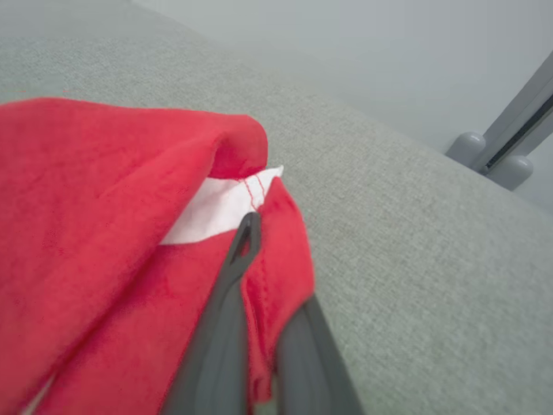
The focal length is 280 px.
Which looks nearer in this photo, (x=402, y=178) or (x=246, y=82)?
(x=402, y=178)

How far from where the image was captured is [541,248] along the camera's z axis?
0.164m

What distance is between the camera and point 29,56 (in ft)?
0.691

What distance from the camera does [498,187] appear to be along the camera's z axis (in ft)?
0.674

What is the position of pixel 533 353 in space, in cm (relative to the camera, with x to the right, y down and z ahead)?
(11.2, 6.3, 12.2)

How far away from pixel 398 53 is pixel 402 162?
31.1 cm

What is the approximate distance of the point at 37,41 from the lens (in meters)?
0.227

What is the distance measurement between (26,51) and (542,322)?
15.43 inches

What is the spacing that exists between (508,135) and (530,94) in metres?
0.061

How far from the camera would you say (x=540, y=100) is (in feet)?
1.161

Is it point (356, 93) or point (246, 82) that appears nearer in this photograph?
point (246, 82)

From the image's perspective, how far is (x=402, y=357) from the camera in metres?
0.112

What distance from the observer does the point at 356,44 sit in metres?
0.445

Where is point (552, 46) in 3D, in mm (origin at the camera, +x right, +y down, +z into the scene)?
(313, -182, 312)

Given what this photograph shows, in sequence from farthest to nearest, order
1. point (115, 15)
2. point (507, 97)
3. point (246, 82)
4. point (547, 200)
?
point (547, 200), point (507, 97), point (115, 15), point (246, 82)

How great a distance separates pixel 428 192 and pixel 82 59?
11.01 inches

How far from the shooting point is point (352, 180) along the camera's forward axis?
6.77 inches
